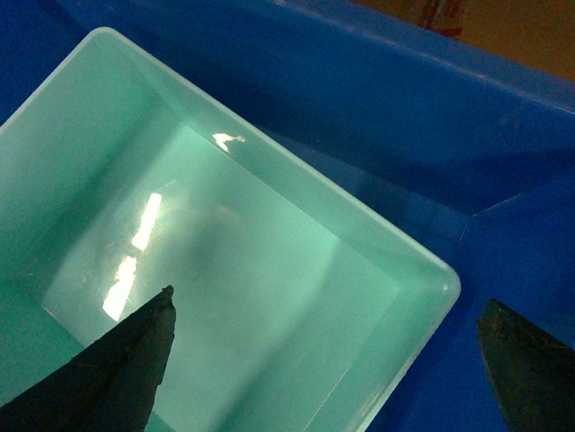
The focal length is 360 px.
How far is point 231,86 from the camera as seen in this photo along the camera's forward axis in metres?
0.286

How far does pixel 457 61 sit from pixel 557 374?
14.4 centimetres

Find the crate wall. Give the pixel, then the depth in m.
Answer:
(404, 117), 0.214 m

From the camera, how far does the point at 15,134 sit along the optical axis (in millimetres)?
255

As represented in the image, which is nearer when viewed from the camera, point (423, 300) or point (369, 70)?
point (369, 70)

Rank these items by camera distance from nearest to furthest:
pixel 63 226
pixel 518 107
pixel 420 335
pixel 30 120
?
pixel 518 107 < pixel 420 335 < pixel 30 120 < pixel 63 226

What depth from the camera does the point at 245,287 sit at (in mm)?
316

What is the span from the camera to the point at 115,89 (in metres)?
0.292

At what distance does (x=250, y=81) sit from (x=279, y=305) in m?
0.183

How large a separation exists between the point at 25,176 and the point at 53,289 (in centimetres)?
10.8

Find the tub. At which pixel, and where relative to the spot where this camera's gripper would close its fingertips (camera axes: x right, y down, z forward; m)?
(225, 271), offset (-0.067, 0.019, 0.219)

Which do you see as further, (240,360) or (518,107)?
(240,360)

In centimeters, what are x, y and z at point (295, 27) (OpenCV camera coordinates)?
(0.3, -10.4, 18.8)

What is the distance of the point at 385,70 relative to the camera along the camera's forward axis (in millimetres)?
187

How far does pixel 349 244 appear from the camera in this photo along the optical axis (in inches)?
12.09

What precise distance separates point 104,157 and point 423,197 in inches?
11.46

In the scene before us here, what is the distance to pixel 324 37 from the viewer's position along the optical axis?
18.5cm

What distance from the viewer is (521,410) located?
3.28 inches

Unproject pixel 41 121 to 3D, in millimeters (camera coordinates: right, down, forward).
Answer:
(-182, -76, 263)
